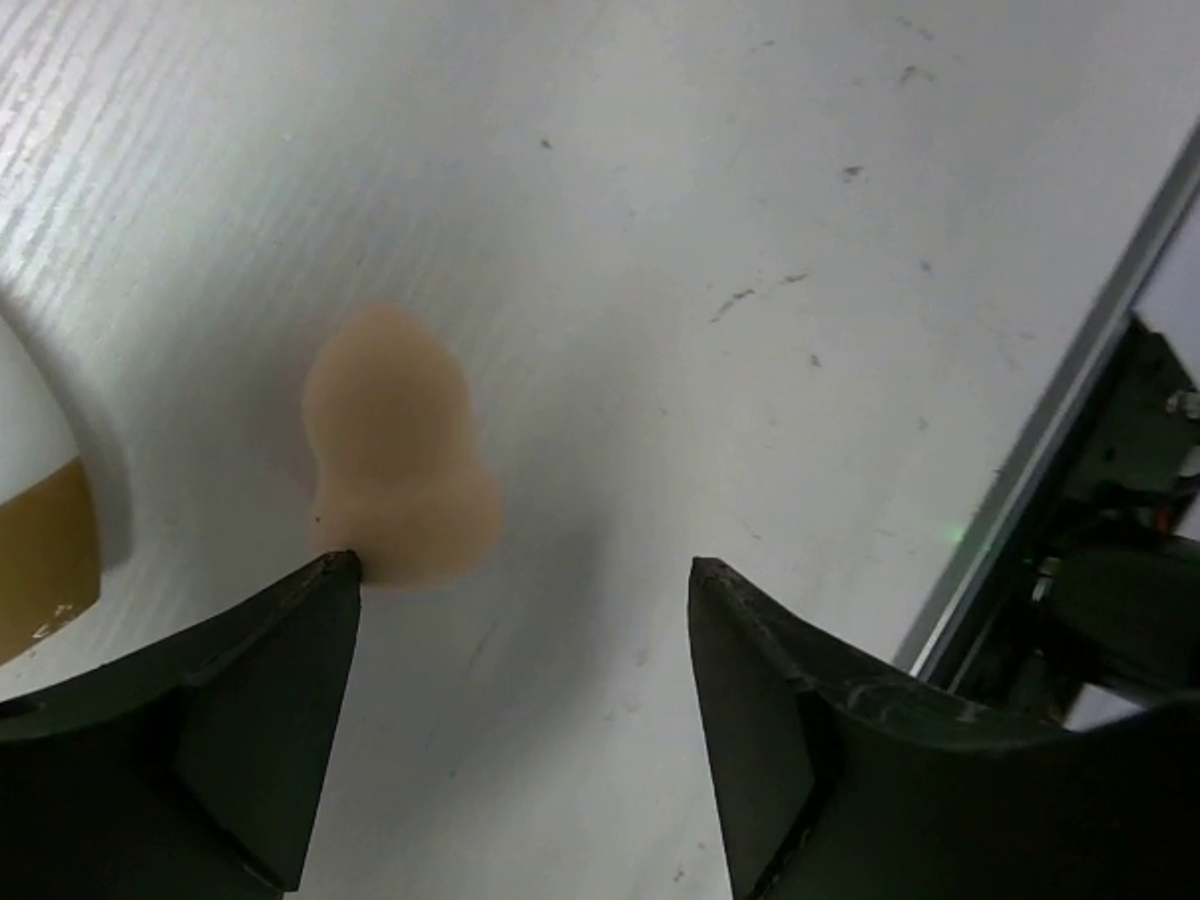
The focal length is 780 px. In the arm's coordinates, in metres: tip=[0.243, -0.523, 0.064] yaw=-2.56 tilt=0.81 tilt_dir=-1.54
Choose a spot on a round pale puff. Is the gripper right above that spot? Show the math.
Round pale puff: at (406, 496)
Where the gripper would land: (461, 534)
Gap right in the picture ≈ -0.011 m
Gap up in the picture ≈ 0.010 m
Picture right, in the arm's axes = (cos(yaw), sin(yaw)) = (cos(-2.56), sin(-2.56)) = (-0.836, -0.549)
Picture up, in the arm's axes = (-sin(yaw), cos(yaw)) = (0.549, -0.836)
Move = gap right × picture right + gap up × picture up = -0.011 × (-0.836, -0.549) + 0.010 × (0.549, -0.836) = (0.015, -0.002) m
Goal = tip + move = (0.243, -0.523) + (0.015, -0.002) = (0.258, -0.525) m
Length of the move = √(0.015² + (-0.002)²) = 0.015 m
Lined up (within 0.02 m)? 0.015 < 0.02, so yes
